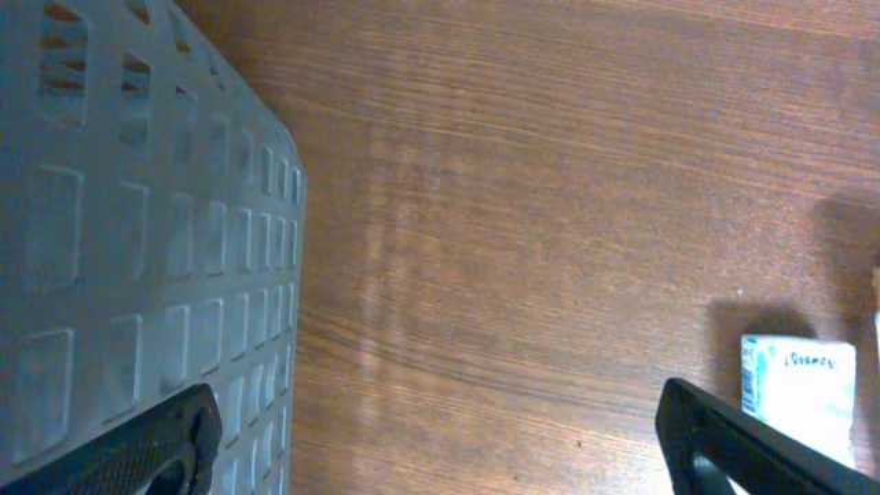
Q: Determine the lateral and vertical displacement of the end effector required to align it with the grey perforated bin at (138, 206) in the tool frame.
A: The offset is 8.4 centimeters left and 2.8 centimeters up.
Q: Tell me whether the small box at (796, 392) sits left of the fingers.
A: no
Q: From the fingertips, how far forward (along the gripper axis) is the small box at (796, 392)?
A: 12.1 centimeters along the approach axis.
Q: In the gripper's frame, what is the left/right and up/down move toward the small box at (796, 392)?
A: The in-plane displacement from the gripper axis to the small box at (796, 392) amounts to 20.4 centimeters right and 11.4 centimeters down.
